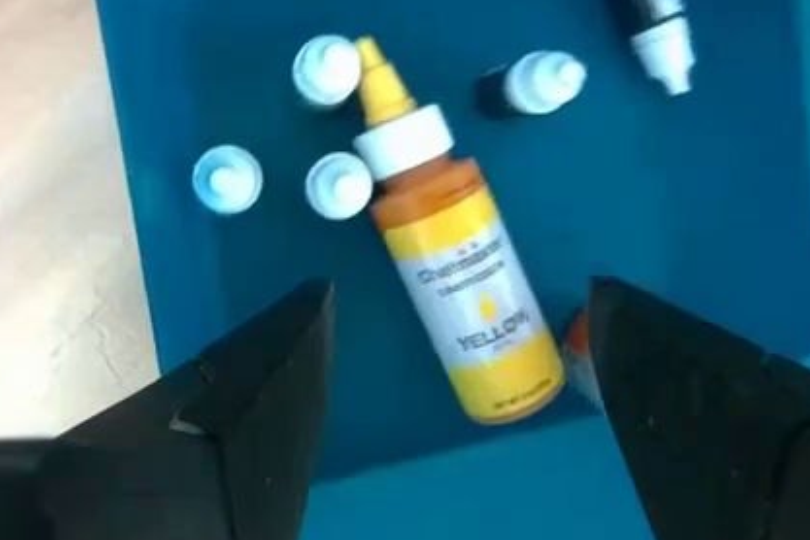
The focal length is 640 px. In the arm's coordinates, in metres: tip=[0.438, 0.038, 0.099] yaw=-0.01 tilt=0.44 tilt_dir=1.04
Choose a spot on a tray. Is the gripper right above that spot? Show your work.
Tray: pixel (253, 274)
Where the gripper would land: (375, 262)
Offset right in the image ≈ -0.040 m
Offset up in the image ≈ -0.003 m
Image right, in the arm's axes = (cos(yaw), sin(yaw)) = (cos(-0.01), sin(-0.01)) = (1.000, -0.010)
Image up, in the arm's axes = (-sin(yaw), cos(yaw)) = (0.010, 1.000)
Move = offset right × image right + offset up × image up = -0.040 × (1.000, -0.010) + (-0.003) × (0.010, 1.000) = (-0.040, -0.003) m
Target = tip + move = (0.438, 0.038) + (-0.040, -0.003) = (0.398, 0.035) m
Distance to move = √((-0.040)² + (-0.003)²) = 0.040 m
Lined up (within 0.02 m)? 0.040 ≥ 0.02, so no
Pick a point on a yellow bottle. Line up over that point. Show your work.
Yellow bottle: pixel (457, 276)
Where the gripper would land: (375, 262)
Offset right in the image ≈ 0.019 m
Offset up in the image ≈ -0.002 m
Image right, in the arm's axes = (cos(yaw), sin(yaw)) = (cos(-0.01), sin(-0.01)) = (1.000, -0.010)
Image up, in the arm's axes = (-sin(yaw), cos(yaw)) = (0.010, 1.000)
Move = offset right × image right + offset up × image up = 0.019 × (1.000, -0.010) + (-0.002) × (0.010, 1.000) = (0.019, -0.002) m
Target = tip + move = (0.438, 0.038) + (0.019, -0.002) = (0.457, 0.036) m
Distance to move = √(0.019² + (-0.002)²) = 0.019 m
Lined up before moving (within 0.02 m)? 0.019 < 0.02, so yes
